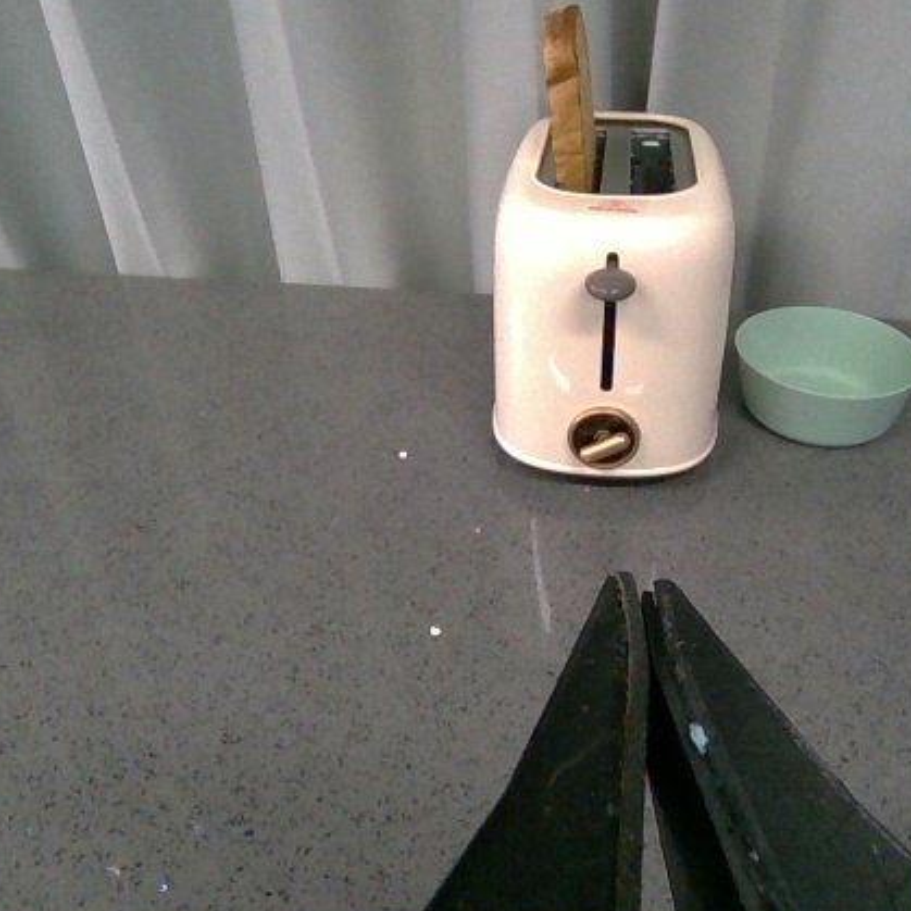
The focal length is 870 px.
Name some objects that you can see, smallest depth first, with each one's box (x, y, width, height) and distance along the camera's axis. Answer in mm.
white toaster: [494, 113, 241, 365]; 428 mm
bread slice: [544, 4, 52, 187]; 460 mm

